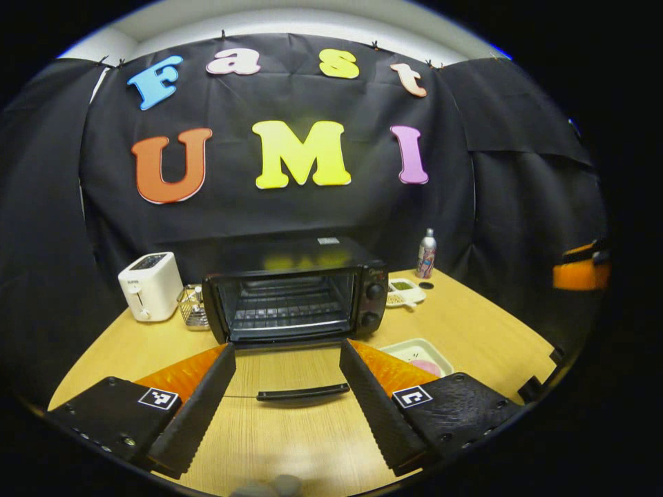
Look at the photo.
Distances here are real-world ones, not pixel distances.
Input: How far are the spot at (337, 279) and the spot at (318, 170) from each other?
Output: 460mm
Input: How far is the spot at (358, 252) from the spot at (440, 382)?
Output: 355mm
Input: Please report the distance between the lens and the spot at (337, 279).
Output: 468mm
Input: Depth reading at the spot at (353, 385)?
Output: 110mm
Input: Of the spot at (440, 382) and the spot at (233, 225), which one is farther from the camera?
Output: The spot at (233, 225)
